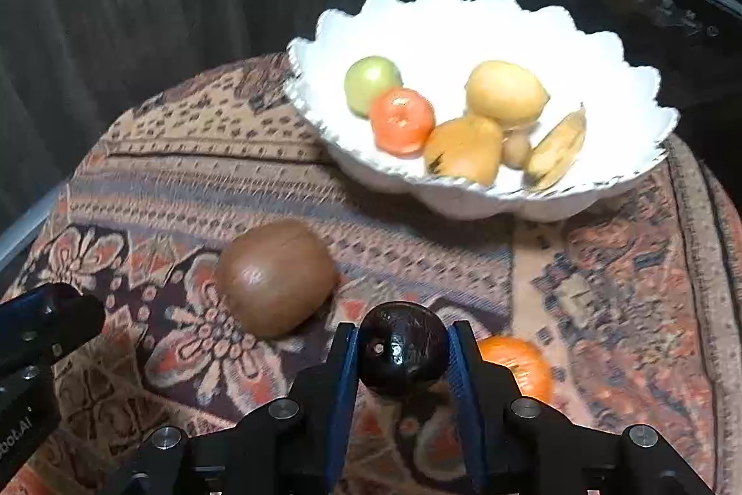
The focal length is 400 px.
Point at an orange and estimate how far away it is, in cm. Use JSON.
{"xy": [401, 116], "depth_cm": 25.3}
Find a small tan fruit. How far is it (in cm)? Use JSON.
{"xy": [462, 147], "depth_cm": 23.0}
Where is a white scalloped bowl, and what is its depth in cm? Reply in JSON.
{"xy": [437, 37], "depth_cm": 34.3}
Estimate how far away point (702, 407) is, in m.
0.162
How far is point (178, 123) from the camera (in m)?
0.323
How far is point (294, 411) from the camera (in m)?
0.075
